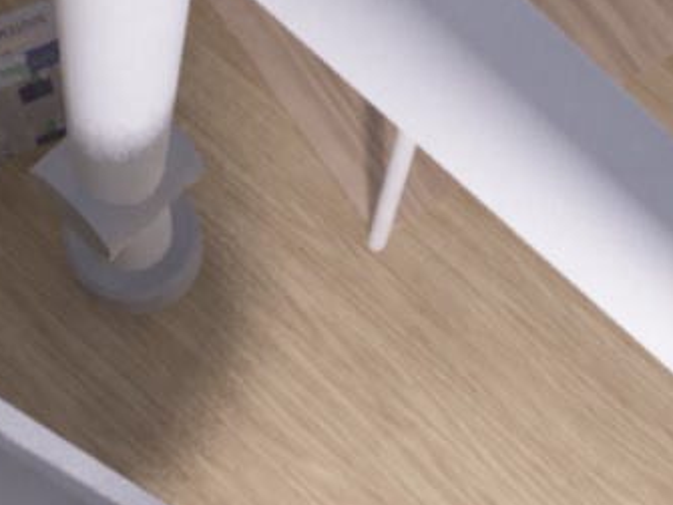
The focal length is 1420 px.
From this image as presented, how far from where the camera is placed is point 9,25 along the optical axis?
2.458ft

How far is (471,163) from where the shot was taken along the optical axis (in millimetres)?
348

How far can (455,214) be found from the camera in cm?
82.9

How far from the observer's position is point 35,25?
2.461 ft

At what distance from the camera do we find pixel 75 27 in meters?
0.459

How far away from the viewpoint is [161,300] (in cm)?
78.2
